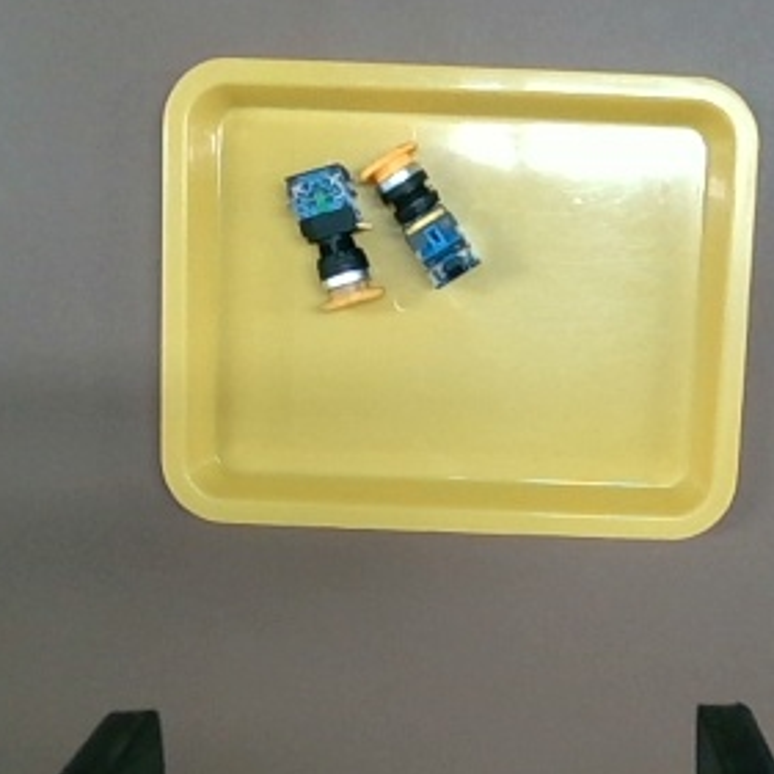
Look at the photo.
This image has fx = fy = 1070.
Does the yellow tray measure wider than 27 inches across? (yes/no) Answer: No.
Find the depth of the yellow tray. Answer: It's about 25.1 inches away.
